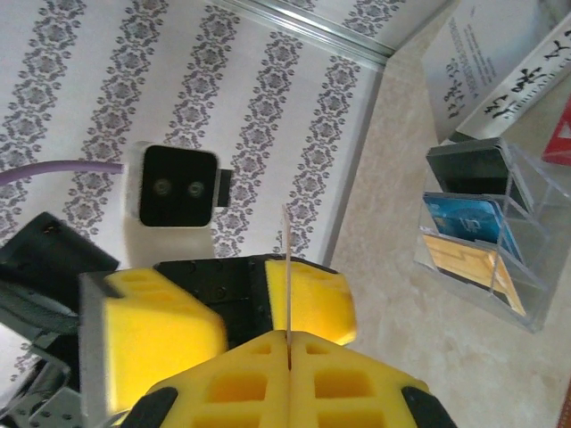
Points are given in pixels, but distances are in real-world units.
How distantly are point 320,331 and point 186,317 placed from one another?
5.9 centimetres

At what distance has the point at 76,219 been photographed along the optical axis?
634mm

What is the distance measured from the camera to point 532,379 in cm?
23.7

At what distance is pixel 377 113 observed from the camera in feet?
2.17

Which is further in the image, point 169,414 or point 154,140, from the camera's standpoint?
point 154,140

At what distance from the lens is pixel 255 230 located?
71.3 centimetres

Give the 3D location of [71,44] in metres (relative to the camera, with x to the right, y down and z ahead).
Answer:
(-0.389, -0.316, 0.632)

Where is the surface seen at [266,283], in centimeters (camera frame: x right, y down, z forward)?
(-1.0, 3.5, 18.6)

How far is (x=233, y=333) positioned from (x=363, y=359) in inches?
5.06

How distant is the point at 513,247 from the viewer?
0.24 metres

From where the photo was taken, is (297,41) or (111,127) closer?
(111,127)

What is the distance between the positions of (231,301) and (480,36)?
1.130 ft

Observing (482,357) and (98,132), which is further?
(98,132)

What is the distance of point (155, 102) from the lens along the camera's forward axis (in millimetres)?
667

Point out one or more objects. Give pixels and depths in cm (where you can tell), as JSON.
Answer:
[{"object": "blue card", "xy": [467, 218], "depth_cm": 27.5}, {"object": "tan card", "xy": [459, 257], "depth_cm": 28.2}, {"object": "clear stand", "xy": [486, 237]}]

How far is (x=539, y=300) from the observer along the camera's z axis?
9.57 inches

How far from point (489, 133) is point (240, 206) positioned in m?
0.47

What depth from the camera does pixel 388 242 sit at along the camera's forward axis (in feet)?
1.59
